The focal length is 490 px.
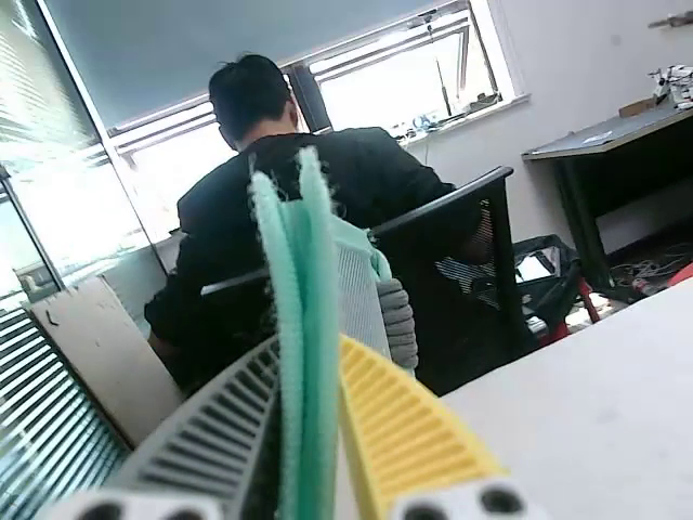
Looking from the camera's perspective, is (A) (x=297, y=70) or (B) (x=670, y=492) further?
(A) (x=297, y=70)

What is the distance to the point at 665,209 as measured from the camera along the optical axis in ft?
7.560

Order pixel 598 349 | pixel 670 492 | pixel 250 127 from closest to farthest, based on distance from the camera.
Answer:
pixel 670 492 → pixel 598 349 → pixel 250 127

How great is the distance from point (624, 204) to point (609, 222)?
0.340 ft

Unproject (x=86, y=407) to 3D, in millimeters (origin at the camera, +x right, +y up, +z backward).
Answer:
(-532, -301, -1001)

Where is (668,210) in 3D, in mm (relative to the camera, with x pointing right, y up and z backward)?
(1512, 233, -2308)

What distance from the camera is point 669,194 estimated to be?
229.1cm

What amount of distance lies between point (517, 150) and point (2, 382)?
212.0 cm

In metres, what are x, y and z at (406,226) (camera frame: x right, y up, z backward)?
(0.081, 0.045, -0.663)

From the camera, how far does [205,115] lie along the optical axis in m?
2.005

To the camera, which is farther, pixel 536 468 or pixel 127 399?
pixel 127 399

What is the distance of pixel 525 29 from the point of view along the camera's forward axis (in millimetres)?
2200

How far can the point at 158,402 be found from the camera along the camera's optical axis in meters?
1.232

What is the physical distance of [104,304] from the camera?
4.039 feet

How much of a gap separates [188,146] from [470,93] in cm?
128.7

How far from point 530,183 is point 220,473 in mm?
2418

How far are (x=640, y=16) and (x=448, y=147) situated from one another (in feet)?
3.509

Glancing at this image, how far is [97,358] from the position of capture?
1076 mm

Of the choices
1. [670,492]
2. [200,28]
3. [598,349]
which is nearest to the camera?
[670,492]

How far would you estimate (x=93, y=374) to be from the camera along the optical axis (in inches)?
40.42

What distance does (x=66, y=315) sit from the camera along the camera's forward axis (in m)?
1.045

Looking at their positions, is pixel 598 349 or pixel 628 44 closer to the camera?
pixel 598 349

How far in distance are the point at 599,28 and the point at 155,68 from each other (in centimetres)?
195.1
